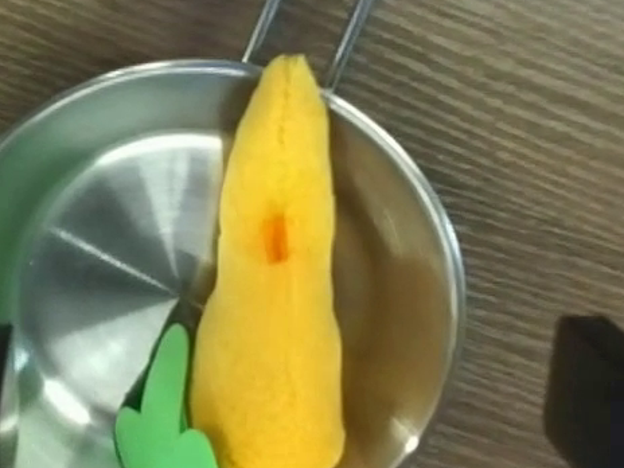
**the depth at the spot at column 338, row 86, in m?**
0.267

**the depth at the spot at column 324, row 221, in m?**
0.258

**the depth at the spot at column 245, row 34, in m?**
0.261

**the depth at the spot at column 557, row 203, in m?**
0.286

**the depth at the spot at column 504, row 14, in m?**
0.266

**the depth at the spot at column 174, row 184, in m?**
0.263

